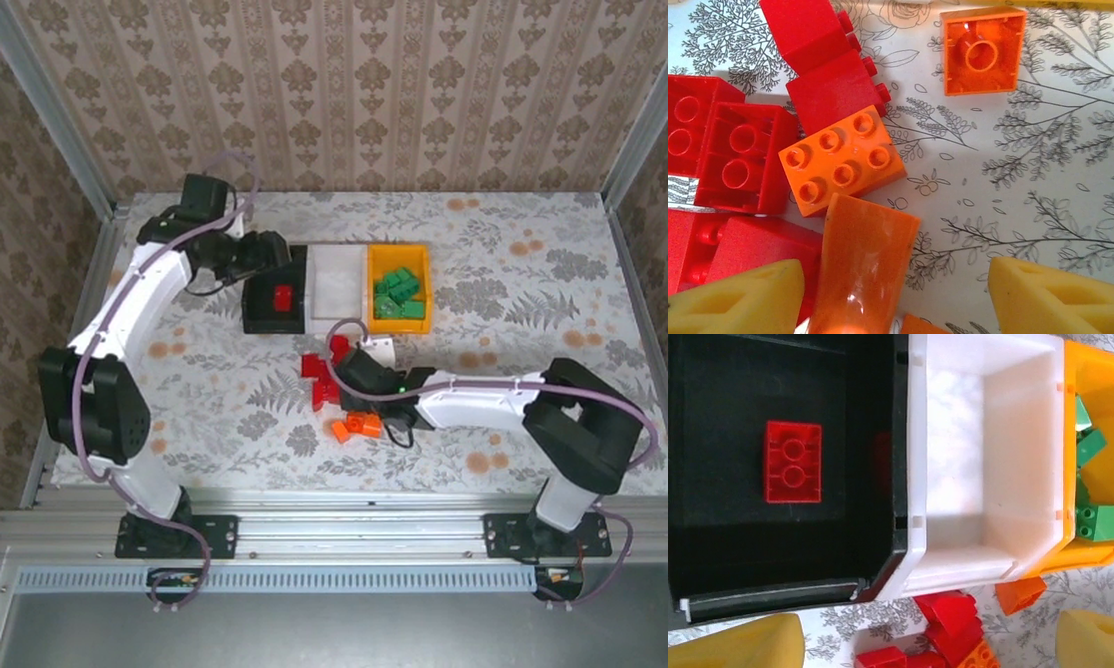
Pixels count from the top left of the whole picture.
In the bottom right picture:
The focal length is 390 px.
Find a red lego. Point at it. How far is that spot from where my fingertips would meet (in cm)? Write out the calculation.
Where the fingertips would meet: pixel (932, 629), depth ≈ 9.4 cm
Red lego: pixel (793, 461), depth ≈ 23.5 cm
Forward = object depth − fingertip depth = 23.5 − 9.4 = 14.1 cm
Right of the fingertips ≈ -8.1 cm
Down from the fingertips ≈ -5.0 cm
Distance = √(forward² + right² + down²) = √(14.1² + (-8.1)² + (-5.0)²) = 17.0 cm
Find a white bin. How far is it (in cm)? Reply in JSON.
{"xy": [951, 536], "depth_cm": 31.6}
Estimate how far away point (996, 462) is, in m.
0.316
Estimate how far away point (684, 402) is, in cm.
22.4
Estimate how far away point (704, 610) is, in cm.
19.8
